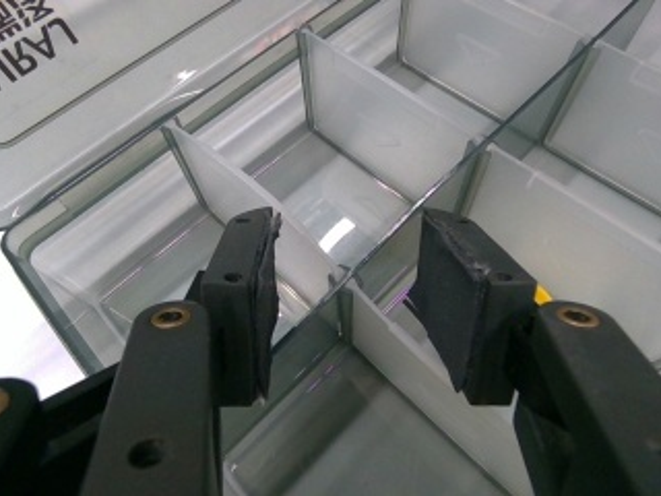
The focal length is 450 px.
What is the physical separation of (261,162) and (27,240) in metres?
0.078

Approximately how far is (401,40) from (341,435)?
14.0 cm

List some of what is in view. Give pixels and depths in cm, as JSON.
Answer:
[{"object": "white dividers", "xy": [335, 114], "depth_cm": 14.6}]

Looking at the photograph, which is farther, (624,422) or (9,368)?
(9,368)

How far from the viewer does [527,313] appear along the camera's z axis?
0.063m

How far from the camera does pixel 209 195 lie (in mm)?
136

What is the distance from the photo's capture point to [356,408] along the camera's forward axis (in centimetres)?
11.8

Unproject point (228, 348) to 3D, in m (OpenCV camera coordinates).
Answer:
(-0.016, 0.015, 0.068)

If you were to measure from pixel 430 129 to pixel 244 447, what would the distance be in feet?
0.313

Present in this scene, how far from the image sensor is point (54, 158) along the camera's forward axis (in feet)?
0.546

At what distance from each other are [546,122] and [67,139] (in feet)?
0.565

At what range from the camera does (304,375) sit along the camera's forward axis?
12.2cm

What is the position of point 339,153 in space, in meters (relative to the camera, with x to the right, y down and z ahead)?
(0.003, -0.033, 0.159)

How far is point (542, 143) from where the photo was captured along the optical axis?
0.510 feet

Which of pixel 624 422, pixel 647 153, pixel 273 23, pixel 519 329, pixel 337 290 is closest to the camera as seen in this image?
pixel 624 422

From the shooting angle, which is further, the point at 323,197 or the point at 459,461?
the point at 323,197

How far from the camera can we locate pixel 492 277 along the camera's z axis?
2.49 inches

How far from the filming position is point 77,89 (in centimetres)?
18.3
